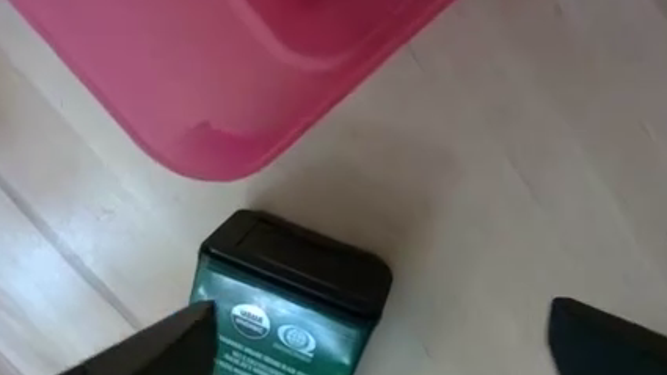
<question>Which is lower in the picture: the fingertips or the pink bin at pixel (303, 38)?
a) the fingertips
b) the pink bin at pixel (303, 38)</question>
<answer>a)</answer>
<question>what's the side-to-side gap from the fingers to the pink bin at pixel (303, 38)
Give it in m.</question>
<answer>0.020 meters to the left.</answer>
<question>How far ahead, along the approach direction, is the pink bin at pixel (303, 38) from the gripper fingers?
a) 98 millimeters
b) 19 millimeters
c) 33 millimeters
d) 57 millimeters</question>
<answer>d)</answer>
